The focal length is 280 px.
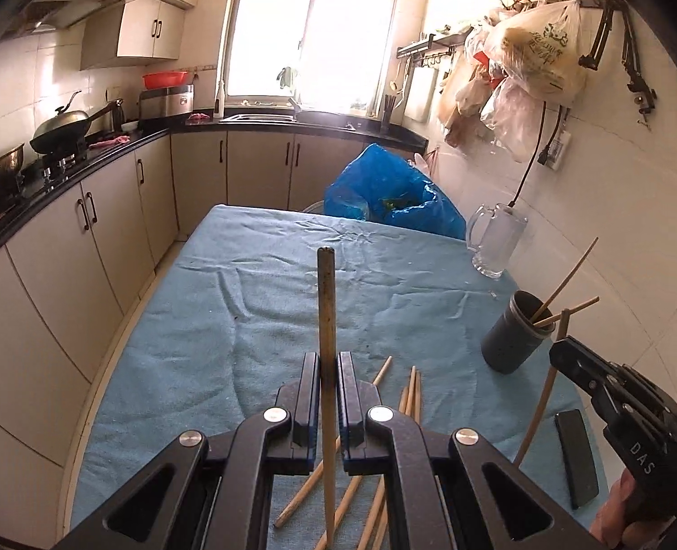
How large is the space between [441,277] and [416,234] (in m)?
0.157

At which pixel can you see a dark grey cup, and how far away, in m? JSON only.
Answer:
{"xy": [513, 336], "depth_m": 0.309}

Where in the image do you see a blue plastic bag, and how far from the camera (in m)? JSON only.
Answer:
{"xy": [389, 195], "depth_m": 0.868}

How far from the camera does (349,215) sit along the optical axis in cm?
80.8

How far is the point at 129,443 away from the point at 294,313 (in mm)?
264

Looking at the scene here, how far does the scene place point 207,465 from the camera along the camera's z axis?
5.7cm

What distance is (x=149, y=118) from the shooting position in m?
1.076

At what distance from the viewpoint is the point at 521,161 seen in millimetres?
598

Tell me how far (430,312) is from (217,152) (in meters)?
1.398

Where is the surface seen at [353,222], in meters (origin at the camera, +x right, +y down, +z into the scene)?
(0.034, -0.117, 0.603)

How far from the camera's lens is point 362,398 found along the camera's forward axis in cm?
8.7

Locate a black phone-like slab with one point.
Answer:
[575, 456]

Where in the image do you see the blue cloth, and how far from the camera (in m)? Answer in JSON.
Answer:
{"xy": [264, 312], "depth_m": 0.352}

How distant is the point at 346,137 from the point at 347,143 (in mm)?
38

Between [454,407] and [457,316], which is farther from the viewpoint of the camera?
[457,316]

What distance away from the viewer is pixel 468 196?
95.8 centimetres

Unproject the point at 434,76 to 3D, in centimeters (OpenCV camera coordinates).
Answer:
(53.1, -108.9, 115.4)

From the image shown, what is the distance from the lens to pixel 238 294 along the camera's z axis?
36.8cm

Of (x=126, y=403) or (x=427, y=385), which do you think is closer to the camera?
(x=126, y=403)

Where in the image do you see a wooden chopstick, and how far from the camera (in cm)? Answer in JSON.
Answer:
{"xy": [326, 303], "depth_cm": 11.0}

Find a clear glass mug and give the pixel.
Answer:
(494,239)

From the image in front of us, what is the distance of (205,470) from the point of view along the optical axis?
56 mm

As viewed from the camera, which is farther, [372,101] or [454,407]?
[372,101]
